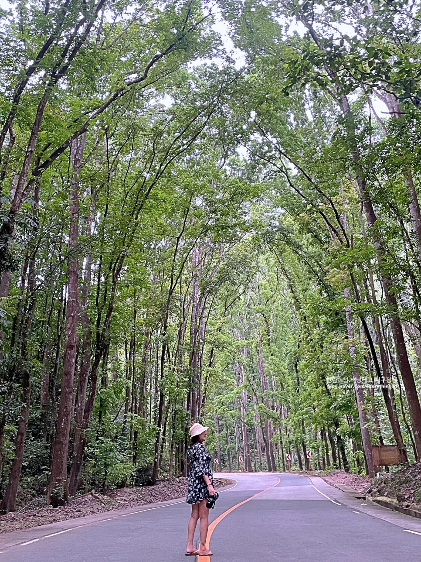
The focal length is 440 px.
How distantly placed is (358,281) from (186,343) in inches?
404

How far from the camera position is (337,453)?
115ft

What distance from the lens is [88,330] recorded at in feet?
45.2

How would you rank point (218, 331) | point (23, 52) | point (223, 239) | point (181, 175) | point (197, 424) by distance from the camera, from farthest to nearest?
point (218, 331) > point (223, 239) > point (181, 175) > point (23, 52) > point (197, 424)

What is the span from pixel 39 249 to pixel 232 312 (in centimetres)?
2978

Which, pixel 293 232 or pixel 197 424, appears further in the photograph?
pixel 293 232

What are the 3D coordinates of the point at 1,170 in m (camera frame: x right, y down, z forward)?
(-4.84, -2.56, 10.21)

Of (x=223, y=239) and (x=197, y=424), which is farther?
(x=223, y=239)

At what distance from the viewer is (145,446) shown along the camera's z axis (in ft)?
58.5

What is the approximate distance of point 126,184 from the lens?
1535 cm

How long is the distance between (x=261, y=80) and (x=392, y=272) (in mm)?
7061

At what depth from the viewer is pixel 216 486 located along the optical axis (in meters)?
23.3

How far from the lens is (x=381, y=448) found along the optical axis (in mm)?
13266

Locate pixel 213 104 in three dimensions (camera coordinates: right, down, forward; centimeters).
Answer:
(10, -549, 1377)

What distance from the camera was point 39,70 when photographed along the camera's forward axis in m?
9.02

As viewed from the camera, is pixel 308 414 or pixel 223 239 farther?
pixel 308 414

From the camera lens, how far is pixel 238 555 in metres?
5.15

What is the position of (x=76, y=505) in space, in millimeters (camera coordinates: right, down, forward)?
(-3524, 5877, 11547)

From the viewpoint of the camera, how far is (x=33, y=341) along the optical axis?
39.1 ft

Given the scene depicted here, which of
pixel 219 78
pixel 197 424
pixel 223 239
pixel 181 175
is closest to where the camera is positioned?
pixel 197 424

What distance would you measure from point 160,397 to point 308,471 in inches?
856

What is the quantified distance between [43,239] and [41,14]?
4576 mm

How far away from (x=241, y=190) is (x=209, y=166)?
1.91m
